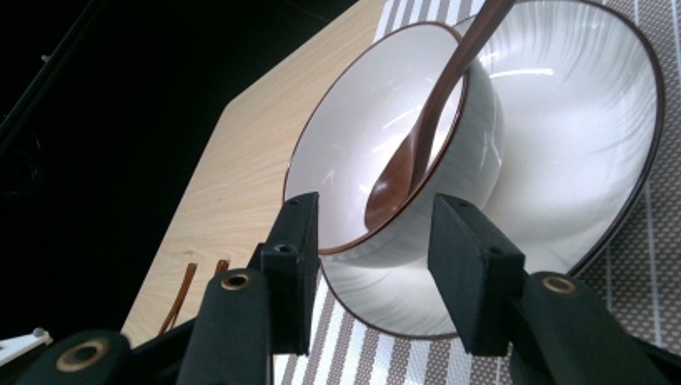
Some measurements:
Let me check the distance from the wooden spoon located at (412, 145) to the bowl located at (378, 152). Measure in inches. About 2.2 inches apart.
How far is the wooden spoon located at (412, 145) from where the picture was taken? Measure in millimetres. Roughly 151 millimetres.
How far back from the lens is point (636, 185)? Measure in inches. The camera is 4.7 inches from point (636, 185).
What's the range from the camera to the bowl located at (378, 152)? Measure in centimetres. Roughly 20.7 centimetres.
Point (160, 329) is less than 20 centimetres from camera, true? No
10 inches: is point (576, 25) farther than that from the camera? No
